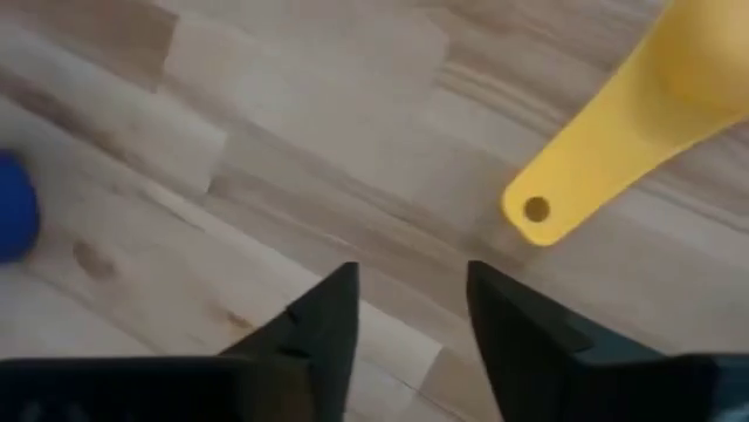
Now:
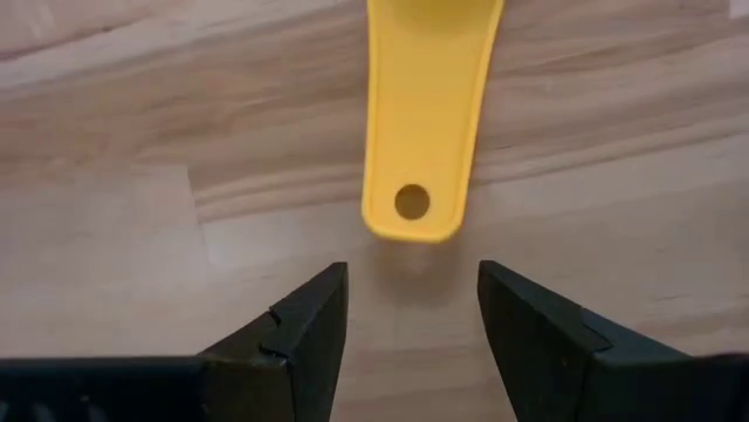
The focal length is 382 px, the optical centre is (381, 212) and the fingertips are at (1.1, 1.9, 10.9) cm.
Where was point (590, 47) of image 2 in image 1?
out of view
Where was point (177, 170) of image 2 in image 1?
[445, 37]
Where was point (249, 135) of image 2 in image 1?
[513, 48]
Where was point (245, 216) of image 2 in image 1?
[468, 99]
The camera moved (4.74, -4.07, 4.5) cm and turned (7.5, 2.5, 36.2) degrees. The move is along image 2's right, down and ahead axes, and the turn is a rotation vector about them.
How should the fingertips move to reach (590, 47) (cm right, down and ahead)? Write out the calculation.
In image 1: out of view, so can't triangulate
Depth ≈ 10.9 cm
Right of the camera = (x − centre x) × depth / focal length = (590 − 381) × 10.9 / 382 = 6.0 cm
Down from the camera = (y − centre y) × depth / focal length = (47 − 212) × 10.9 / 382 = -4.7 cm
From the fingertips = (right, down, depth) − fingertips = (6.0, -4.7, 10.9) − (1.1, 1.9, 10.9) = (4.9, -6.6, 0.0) cm
Is that point where the fingertips would close? no
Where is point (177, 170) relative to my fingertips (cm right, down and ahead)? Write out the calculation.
In image 1: (445, 37)
Lens distortion: small
Corrected for the turn = (445, 37) rotated by (-7.5, -2.5, -36.2) degrees = (332, 93)
Parallax in x = 332 − 177 = 155 px
Pixels from centre = 332 − 381 = -49 px
Depth = (focal length × move right − pixels from centre × move ahead) / parallax = (382 × 4.74 − (-49) × 4.5) / 155 = (1810.68 − (-220.5)) / 155 = 2031.18 / 155 = 13.1 cm
Right of the camera = (x − centre x) × depth / focal length = (177 − 381) × 13.1 / 382 = -7.0 cm
Down from the camera = (y − centre y) × depth / focal length = (170 − 212) × 13.1 / 382 = -1.4 cm
From the fingertips = (right, down, depth) − fingertips = (-7.0, -1.4, 13.1) − (1.1, 1.9, 10.9) = (-8.1, -3.3, 2.2) cm
Is that point where the fingertips would close? no
